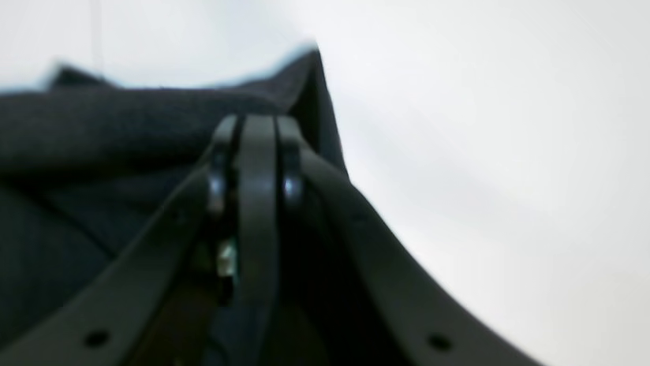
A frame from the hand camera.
From the viewpoint of this photo, the table at pixel (549, 101) is 20.3 centimetres away.
Between point (353, 208) and point (34, 18), the greater distance from the camera belongs to point (34, 18).
In this photo, of point (122, 126) and point (605, 60), the one closer to the camera is point (122, 126).
The depth of point (155, 0) is 20.7 centimetres.
Of point (249, 239) and point (565, 137), the one with the larger depth is point (565, 137).
In the real scene, point (605, 60) and point (155, 0) are separated by 20.9 centimetres, point to point.
